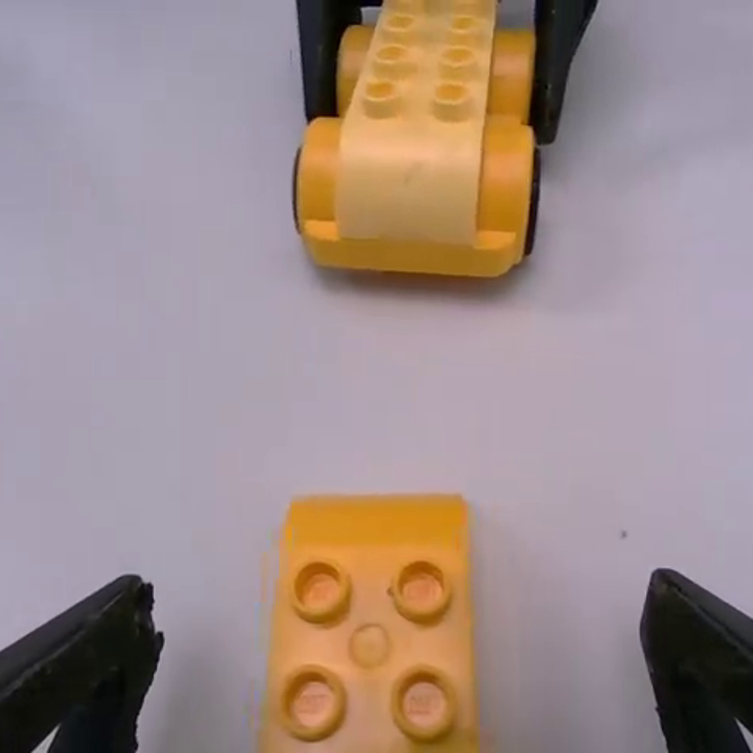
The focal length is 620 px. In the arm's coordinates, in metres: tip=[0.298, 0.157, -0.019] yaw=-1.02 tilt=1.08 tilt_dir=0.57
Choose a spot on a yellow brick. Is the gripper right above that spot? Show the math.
Yellow brick: at (369, 647)
Going straight down, the gripper lands at: (398, 609)
Error right in the image ≈ -0.005 m
Error up in the image ≈ -0.005 m
Image right, in the arm's axes = (cos(yaw), sin(yaw)) = (cos(-1.02), sin(-1.02)) = (0.523, -0.852)
Image up, in the arm's axes = (-sin(yaw), cos(yaw)) = (0.852, 0.523)
Move = error right · image right + error up · image up = -0.005 · (0.523, -0.852) + (-0.005) · (0.852, 0.523) = (-0.007, 0.002) m
Target = tip + move = (0.298, 0.157) + (-0.007, 0.002) = (0.291, 0.159) m
Distance to move = √((-0.007)² + 0.002²) = 0.007 m
Lined up (within 0.02 m)? 0.007 < 0.02, so yes
